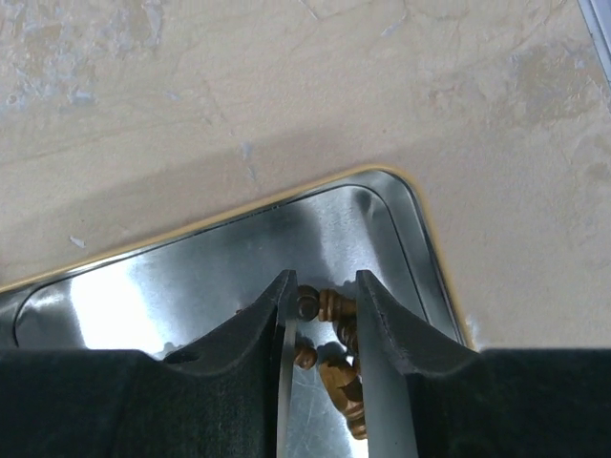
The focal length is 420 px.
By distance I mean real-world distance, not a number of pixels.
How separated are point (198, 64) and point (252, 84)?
0.028 meters

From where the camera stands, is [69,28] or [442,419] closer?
[442,419]

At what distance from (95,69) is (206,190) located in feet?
0.255

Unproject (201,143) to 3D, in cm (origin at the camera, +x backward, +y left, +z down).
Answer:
(-20.5, 5.0, -4.1)

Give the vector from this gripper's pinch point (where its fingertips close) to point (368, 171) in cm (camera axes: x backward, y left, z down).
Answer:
(-4.5, -2.3, -4.5)

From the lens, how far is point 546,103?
21.6cm

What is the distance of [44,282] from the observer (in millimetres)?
193

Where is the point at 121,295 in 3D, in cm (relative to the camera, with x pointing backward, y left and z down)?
(-19.7, 8.5, 3.1)

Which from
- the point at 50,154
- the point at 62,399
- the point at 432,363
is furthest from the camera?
the point at 50,154

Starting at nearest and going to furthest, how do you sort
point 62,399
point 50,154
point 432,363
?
point 62,399 → point 432,363 → point 50,154

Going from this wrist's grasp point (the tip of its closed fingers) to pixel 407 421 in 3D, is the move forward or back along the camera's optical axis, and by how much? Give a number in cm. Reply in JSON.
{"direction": "back", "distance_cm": 9.5}

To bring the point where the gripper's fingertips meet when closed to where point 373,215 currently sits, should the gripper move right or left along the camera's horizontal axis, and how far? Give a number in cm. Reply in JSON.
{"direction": "right", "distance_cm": 2.6}

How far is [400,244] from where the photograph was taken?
20.4 centimetres

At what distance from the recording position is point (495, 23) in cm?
21.6

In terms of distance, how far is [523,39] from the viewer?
8.53 inches

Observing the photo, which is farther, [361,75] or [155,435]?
[361,75]

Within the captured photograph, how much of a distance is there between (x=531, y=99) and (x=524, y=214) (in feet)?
0.203

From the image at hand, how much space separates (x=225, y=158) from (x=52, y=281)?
96mm

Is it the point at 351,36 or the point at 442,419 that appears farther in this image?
the point at 351,36

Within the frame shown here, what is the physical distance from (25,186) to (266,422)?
18.0cm

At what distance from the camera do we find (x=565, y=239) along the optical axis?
0.213 metres

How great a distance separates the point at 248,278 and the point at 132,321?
0.187ft

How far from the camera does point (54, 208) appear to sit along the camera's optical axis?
0.200 meters

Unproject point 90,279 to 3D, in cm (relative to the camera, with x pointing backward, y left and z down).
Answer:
(-19.6, 9.9, 2.3)

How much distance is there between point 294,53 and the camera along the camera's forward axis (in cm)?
20.9

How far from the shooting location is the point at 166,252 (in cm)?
19.9

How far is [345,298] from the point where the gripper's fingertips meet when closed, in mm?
52
